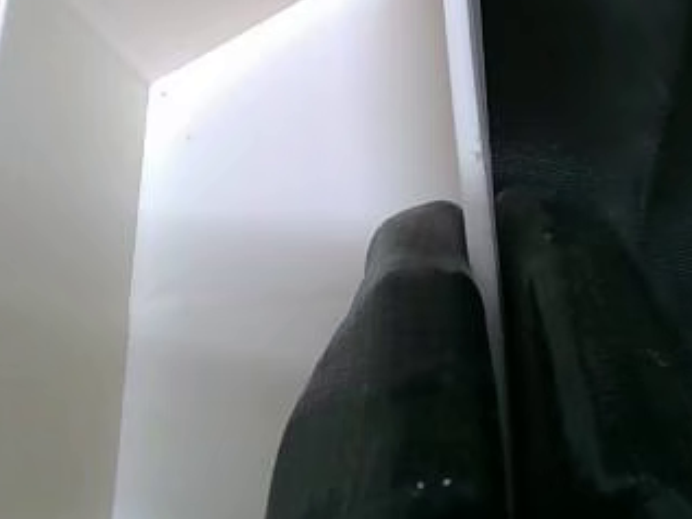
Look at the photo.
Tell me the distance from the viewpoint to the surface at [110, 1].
around 13.4 centimetres
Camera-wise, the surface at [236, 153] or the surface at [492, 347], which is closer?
the surface at [492, 347]
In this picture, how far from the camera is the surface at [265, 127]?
around 13.8 centimetres
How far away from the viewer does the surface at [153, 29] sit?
around 14.1 centimetres
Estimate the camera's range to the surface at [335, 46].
around 13.6 centimetres
